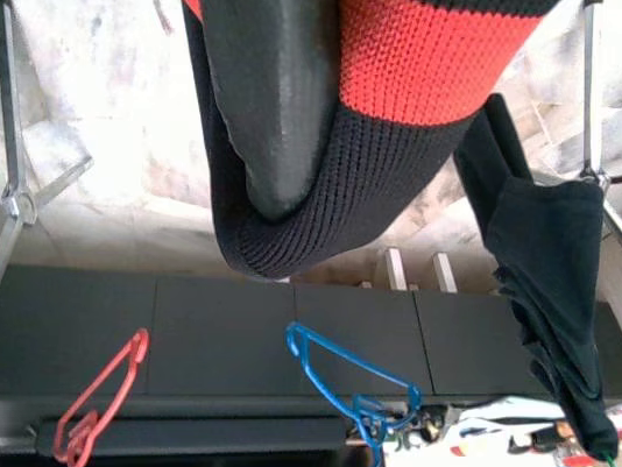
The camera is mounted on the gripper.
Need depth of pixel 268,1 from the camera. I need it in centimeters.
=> 6.4
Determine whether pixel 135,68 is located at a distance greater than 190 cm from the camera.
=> no
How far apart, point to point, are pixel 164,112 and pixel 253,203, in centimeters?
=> 102.6
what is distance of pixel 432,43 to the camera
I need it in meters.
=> 0.064
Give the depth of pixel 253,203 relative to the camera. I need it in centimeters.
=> 7.9
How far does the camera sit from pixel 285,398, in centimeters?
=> 108.3
